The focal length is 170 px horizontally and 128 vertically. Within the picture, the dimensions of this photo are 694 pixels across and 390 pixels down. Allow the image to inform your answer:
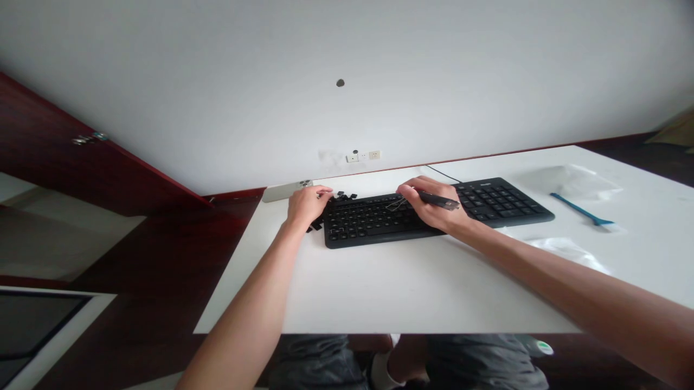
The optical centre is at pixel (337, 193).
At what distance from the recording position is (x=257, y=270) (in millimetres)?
271

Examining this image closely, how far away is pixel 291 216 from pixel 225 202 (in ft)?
6.33

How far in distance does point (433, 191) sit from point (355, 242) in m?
0.19

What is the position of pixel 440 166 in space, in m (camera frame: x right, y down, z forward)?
(0.296, -0.104, 0.482)

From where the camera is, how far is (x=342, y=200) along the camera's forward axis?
441mm

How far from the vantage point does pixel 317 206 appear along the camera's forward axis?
34.7cm

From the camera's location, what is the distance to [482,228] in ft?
0.85

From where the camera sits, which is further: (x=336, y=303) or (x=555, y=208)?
(x=555, y=208)

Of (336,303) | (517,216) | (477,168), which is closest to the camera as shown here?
(336,303)

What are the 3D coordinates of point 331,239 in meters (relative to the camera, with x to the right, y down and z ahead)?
(-0.013, 0.125, 0.351)

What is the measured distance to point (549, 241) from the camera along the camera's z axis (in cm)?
27.5

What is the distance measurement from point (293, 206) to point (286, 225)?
0.06 m

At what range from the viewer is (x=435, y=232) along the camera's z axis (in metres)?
0.33

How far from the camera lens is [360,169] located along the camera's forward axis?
1.48m

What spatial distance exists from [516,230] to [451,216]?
0.14 metres

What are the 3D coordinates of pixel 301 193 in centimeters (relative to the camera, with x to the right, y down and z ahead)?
(-7.7, -0.3, 35.5)

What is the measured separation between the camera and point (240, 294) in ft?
0.82

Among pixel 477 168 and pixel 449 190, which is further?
pixel 477 168

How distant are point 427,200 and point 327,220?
0.22 metres

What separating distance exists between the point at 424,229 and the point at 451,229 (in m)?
0.07

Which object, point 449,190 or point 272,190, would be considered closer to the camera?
point 449,190

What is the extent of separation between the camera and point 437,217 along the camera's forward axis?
0.27 meters

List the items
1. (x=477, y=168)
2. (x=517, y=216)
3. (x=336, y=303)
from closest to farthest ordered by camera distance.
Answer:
(x=336, y=303) → (x=517, y=216) → (x=477, y=168)
